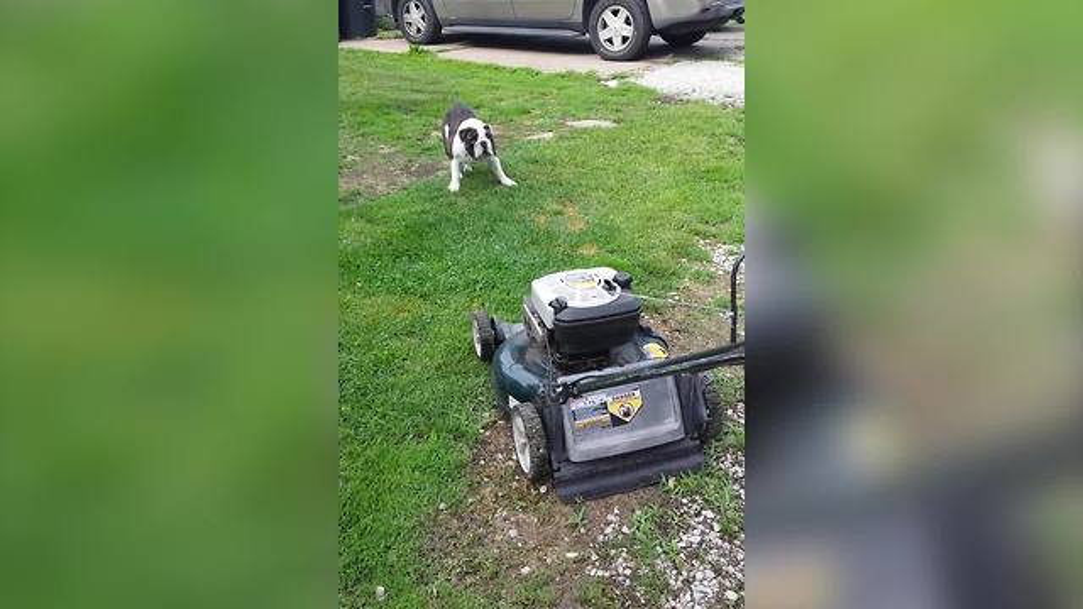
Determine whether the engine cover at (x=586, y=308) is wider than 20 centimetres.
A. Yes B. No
A.
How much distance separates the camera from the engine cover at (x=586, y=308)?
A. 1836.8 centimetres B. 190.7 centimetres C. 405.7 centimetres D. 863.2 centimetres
C.
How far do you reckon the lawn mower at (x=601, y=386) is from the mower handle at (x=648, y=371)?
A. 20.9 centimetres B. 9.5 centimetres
A.
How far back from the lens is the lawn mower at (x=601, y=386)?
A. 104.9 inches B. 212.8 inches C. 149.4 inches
C.
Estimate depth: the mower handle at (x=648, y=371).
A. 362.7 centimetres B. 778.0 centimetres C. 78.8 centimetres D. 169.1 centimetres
A.
